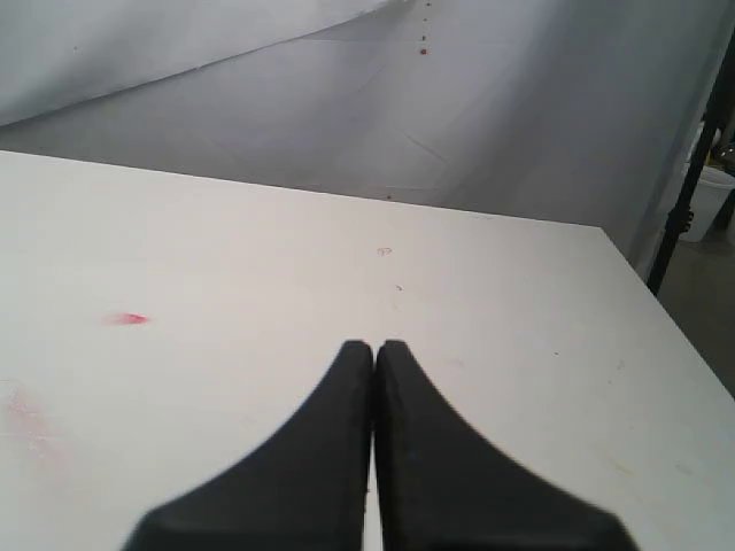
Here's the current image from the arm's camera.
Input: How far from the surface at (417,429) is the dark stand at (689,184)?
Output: 105.9 cm
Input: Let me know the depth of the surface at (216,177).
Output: 99.6 cm
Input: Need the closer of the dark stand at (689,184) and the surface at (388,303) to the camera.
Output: the surface at (388,303)
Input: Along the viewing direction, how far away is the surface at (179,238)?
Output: 55.8 cm
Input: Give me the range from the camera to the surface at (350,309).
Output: 49.4 cm
